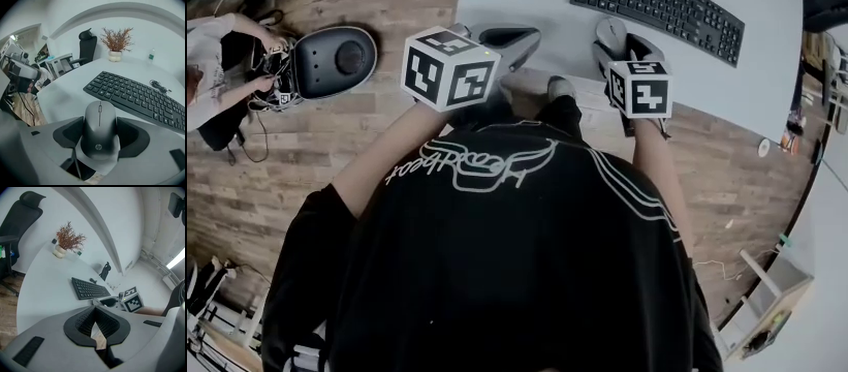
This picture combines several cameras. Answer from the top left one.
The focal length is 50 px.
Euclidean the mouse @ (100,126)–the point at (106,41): 48.6 cm.
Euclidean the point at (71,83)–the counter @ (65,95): 6.1 cm.
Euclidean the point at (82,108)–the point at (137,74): 31.1 cm.
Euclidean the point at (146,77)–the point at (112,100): 27.3 cm.
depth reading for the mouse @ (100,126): 7.8 cm.
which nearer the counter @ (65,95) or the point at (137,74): The counter @ (65,95).
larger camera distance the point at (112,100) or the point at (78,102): The point at (78,102).
